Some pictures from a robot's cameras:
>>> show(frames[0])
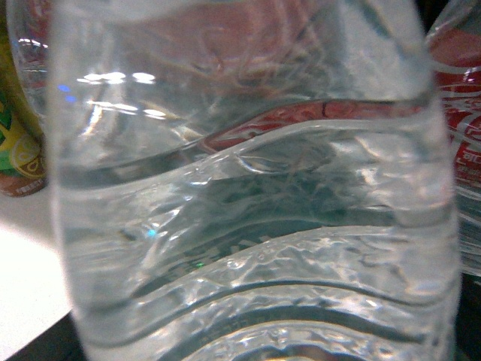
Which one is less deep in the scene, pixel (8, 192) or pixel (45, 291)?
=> Pixel (45, 291) is the nearer one.
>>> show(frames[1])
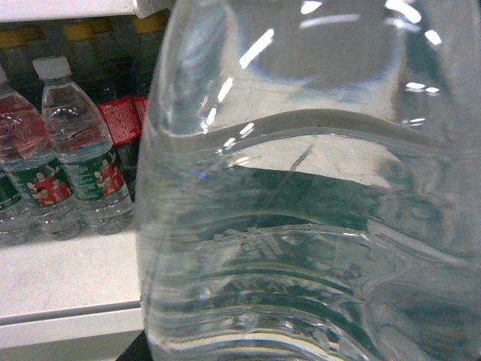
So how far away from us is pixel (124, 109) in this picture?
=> I'd say 39.8 cm.
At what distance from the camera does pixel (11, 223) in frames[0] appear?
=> Its depth is about 29.2 cm.
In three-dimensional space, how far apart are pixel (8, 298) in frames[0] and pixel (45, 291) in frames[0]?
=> The distance is about 2.8 cm.
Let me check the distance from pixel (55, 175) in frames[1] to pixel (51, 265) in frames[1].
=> approx 11.9 cm
